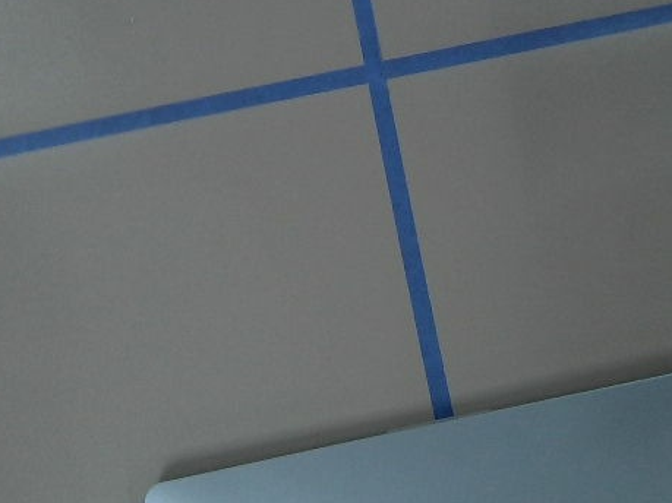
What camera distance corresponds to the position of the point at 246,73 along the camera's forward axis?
36.2 cm

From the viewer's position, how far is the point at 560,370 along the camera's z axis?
0.35 metres

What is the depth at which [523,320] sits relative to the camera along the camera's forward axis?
0.36 meters

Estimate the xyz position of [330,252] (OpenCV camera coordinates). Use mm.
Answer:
(-3, 0, 361)

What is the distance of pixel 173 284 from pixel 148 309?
0.02 metres

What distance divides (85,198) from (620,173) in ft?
0.93

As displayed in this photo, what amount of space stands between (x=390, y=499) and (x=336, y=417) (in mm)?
50

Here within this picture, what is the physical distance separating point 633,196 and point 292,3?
0.683 feet

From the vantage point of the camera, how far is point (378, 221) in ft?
1.18

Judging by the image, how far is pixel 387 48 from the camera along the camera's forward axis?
0.36m

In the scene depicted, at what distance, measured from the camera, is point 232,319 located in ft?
1.19

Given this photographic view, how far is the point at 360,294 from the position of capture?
0.36m

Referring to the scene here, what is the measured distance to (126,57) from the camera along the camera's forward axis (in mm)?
365

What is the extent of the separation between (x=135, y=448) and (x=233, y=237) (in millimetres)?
122

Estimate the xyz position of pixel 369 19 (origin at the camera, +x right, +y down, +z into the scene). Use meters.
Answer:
(0.018, -0.124, 0.360)

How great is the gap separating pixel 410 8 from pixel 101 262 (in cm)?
21.3

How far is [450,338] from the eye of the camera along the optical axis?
0.36 m

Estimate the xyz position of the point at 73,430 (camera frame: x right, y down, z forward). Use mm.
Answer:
(-138, 95, 364)
